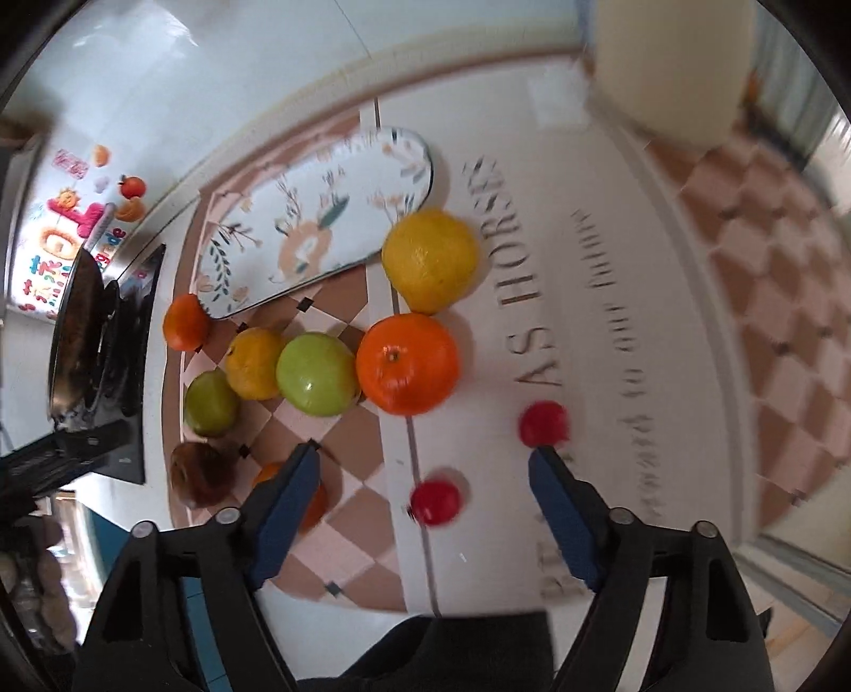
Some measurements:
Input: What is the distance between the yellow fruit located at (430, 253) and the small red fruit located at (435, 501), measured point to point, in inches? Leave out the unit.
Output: 5.6
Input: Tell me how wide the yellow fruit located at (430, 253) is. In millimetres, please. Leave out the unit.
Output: 57
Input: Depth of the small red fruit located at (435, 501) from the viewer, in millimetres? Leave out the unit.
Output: 180
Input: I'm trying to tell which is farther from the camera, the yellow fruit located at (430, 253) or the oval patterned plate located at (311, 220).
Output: oval patterned plate
